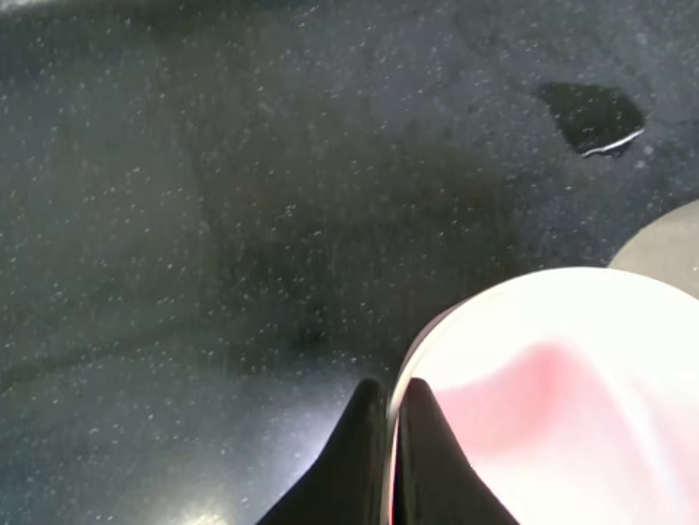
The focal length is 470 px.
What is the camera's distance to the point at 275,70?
0.172 metres

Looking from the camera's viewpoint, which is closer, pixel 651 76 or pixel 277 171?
pixel 277 171

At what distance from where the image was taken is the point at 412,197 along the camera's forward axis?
0.574 ft

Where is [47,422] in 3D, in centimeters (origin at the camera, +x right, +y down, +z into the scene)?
(-9.6, 5.1, 15.4)

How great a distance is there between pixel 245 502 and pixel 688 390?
13.7cm

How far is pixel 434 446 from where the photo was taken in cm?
7.5

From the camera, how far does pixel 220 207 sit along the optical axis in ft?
0.543

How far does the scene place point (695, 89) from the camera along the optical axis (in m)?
0.197

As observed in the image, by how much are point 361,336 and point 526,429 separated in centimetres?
6.2

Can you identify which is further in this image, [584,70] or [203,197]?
[584,70]

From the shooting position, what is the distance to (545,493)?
131mm

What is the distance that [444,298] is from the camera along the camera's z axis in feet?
0.569

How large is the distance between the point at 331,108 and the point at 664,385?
0.137m

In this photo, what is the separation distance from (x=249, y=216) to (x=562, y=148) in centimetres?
12.5

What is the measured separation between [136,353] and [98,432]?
0.027 m

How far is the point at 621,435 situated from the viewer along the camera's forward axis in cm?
12.6

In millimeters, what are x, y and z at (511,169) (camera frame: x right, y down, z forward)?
(64, -36, 181)

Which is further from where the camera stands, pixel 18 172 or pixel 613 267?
pixel 613 267

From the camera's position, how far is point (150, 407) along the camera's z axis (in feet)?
0.517

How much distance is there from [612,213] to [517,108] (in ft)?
0.188

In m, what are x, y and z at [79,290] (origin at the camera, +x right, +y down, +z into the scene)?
(-0.088, 0.009, 0.158)
